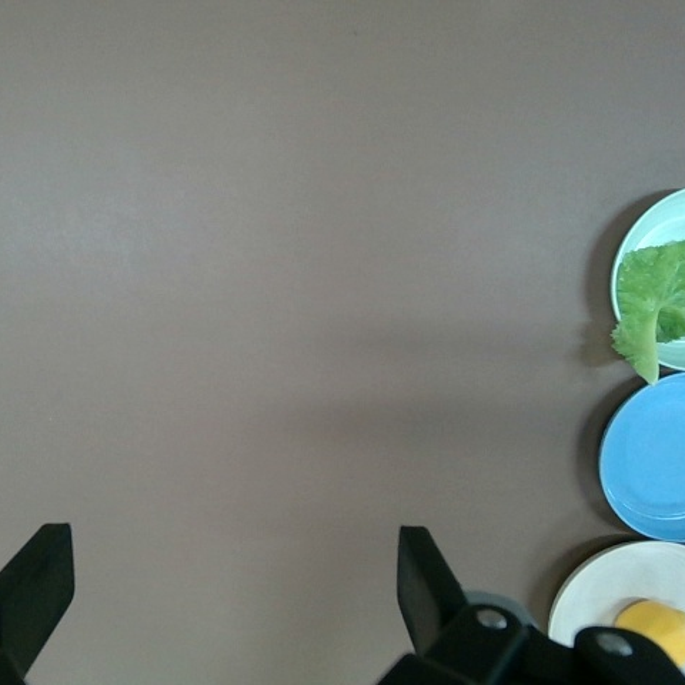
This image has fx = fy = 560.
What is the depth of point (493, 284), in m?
0.609
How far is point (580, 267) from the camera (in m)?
0.608
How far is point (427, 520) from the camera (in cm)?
64.6
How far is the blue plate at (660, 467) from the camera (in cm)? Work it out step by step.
Actual size ≈ 18.6 cm
Edge pixels: (660, 380), (660, 538)
Apparent size = 538 − 380 = 158 px
Depth = focal length × actual size / apparent size = 560 × 18.6 / 158 = 65.9 cm
